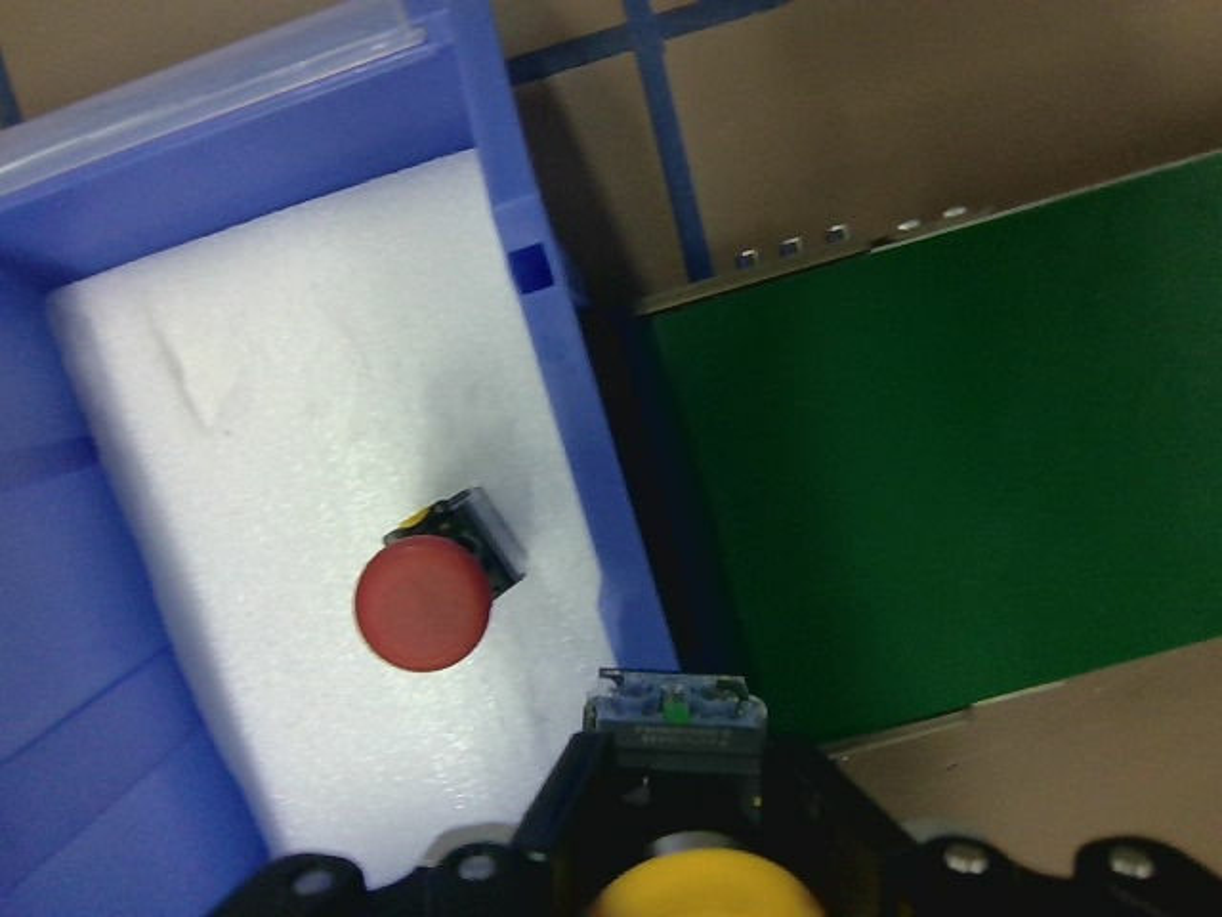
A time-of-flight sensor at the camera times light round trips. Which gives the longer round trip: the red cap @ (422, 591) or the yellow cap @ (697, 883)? the red cap
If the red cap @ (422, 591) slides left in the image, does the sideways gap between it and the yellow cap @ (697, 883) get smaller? no
